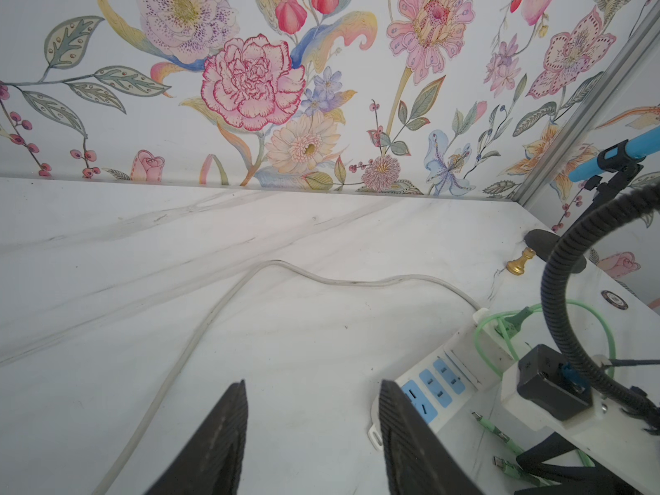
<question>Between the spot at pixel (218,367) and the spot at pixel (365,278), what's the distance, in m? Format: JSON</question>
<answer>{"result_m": 0.219}</answer>
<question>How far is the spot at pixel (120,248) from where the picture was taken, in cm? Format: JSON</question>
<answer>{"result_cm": 32.2}</answer>
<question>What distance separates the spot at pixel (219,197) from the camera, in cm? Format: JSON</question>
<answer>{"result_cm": 44.0}</answer>
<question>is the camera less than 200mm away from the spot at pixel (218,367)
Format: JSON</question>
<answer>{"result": false}</answer>
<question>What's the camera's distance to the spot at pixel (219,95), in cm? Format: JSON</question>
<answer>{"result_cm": 41.2}</answer>
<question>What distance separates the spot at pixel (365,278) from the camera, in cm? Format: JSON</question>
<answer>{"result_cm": 40.0}</answer>
